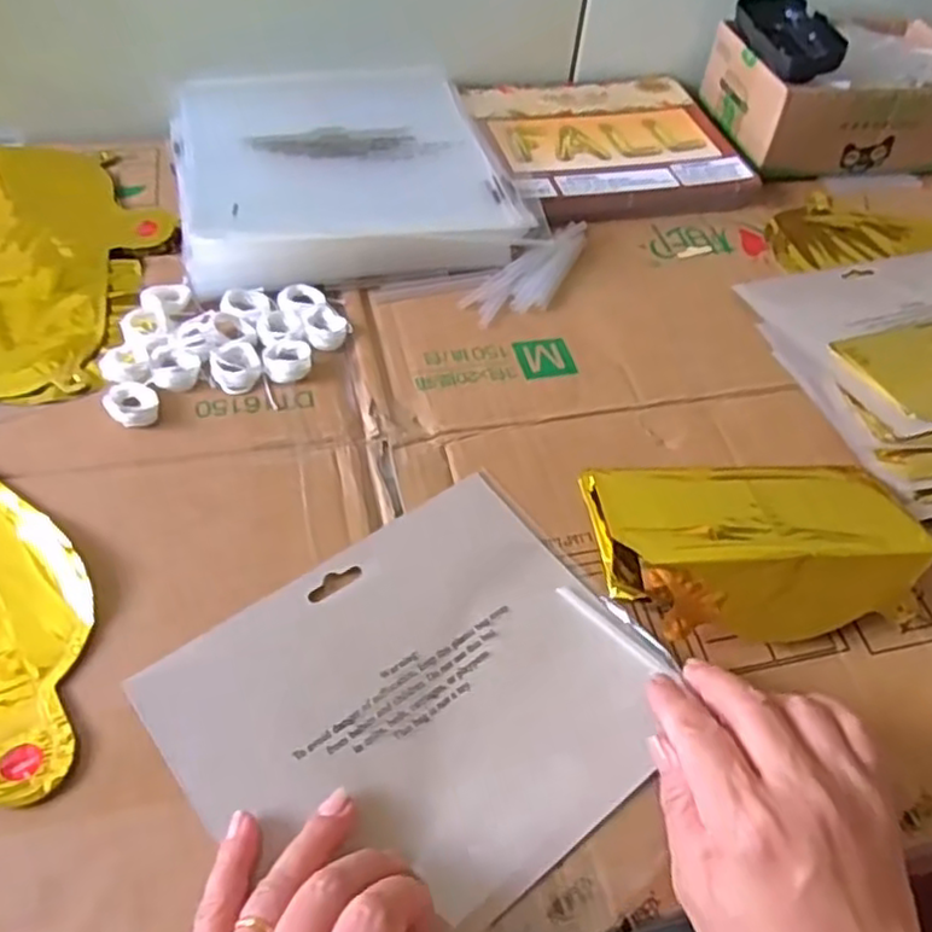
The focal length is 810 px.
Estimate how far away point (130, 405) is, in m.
0.426
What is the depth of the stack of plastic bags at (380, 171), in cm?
57.2
